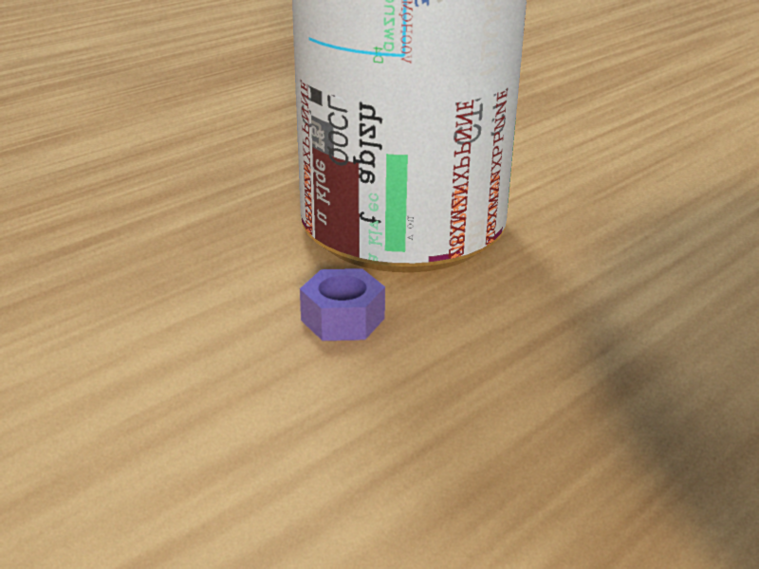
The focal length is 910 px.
Between point (500, 215) and point (208, 385), the one lying at greater depth is point (500, 215).
From where the picture was taken, point (419, 148) is about 19.9cm away.
The nut at (342, 314) lies at roughly 19.1cm from the camera.
